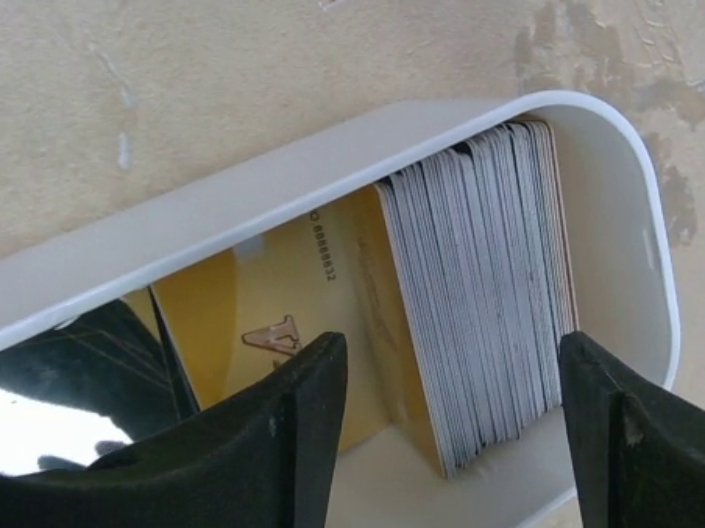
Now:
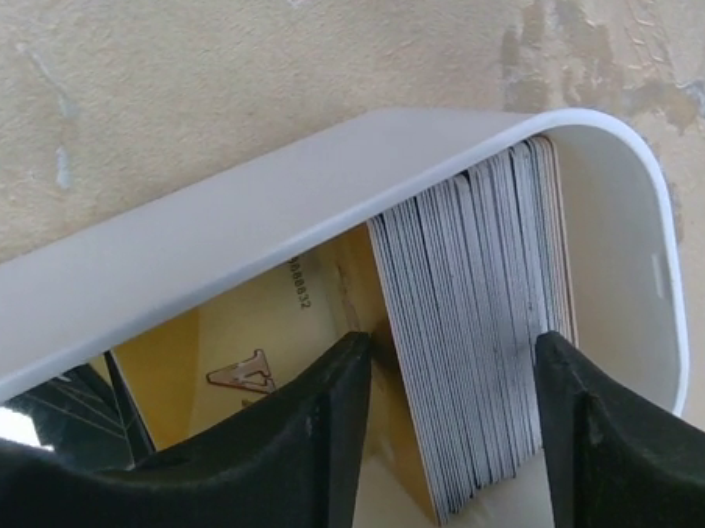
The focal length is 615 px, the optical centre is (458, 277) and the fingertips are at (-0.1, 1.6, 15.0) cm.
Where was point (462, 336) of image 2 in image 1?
[467, 301]
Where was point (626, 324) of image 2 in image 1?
[621, 297]
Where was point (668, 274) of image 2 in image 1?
[656, 247]
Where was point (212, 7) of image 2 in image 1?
[253, 11]
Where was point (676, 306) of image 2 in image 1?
[665, 275]
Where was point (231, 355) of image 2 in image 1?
[264, 320]
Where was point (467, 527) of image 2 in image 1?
[471, 479]
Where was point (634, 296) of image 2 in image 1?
[627, 269]
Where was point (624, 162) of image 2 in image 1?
[613, 143]
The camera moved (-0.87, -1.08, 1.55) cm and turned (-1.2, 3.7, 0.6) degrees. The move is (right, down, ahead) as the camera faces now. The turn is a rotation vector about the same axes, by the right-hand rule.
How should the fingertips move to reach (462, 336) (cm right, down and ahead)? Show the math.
In image 1: (467, 301)
Lens distortion: small
Without the rotation = (467, 301) rotated by (1.2, -3.7, -0.6) degrees = (427, 288)
Parallax in y = 288 - 336 = -48 px
Pixels from centre = 288 - 277 = 11 px
Depth = (focal length * move down - pixels from centre * move ahead) / parallax = (615 * (-1.08) - 11 * 1.55) / (-48) = (-664.2 - 17.05) / (-48) = -681.25 / (-48) = 14.2 cm
Right of the camera = (x - centre x) * depth / focal length = (462 - 458) * 14.2 / 615 = 0.1 cm
Down from the camera = (y - centre y) * depth / focal length = (336 - 277) * 14.2 / 615 = 1.4 cm
Offset = (right, down, depth) - fingertips = (0.1, 1.4, 14.2) - (-0.1, 1.6, 15.0) = (0.2, -0.2, -0.8) cm
Would the fingertips close on that exact spot? yes
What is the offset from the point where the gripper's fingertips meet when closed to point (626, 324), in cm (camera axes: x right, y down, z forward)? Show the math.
In image 1: (621, 297)
Lens distortion: small
Without the rotation = (621, 297) rotated by (1.2, -3.7, -0.6) degrees = (579, 282)
Parallax in x = 579 - 626 = -47 px
Pixels from centre = 579 - 458 = 121 px
Depth = (focal length * move right - pixels from centre * move ahead) / parallax = (615 * (-0.87) - 121 * 1.55) / (-47) = (-535.05 - 187.55) / (-47) = -722.6 / (-47) = 15.4 cm
Right of the camera = (x - centre x) * depth / focal length = (626 - 458) * 15.4 / 615 = 4.2 cm
Down from the camera = (y - centre y) * depth / focal length = (324 - 277) * 15.4 / 615 = 1.2 cm
Offset = (right, down, depth) - fingertips = (4.2, 1.2, 15.4) - (-0.1, 1.6, 15.0) = (4.3, -0.4, 0.4) cm
Would the fingertips close on that exact spot? maybe
